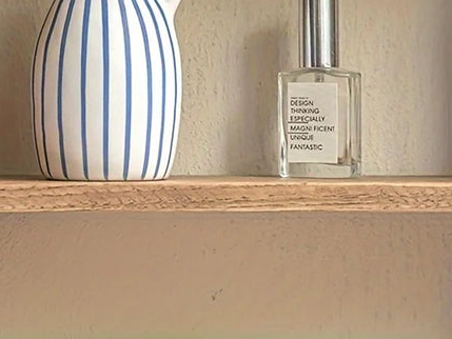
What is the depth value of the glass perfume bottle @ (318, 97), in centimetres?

104.2 centimetres

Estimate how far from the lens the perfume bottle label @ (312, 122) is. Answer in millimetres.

1041 millimetres

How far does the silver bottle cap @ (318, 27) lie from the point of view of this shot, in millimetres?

1048 millimetres

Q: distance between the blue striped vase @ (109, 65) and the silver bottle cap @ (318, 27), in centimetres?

12.5 centimetres

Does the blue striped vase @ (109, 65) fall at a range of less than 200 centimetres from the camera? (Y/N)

Y

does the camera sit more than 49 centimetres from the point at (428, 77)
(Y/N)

Y

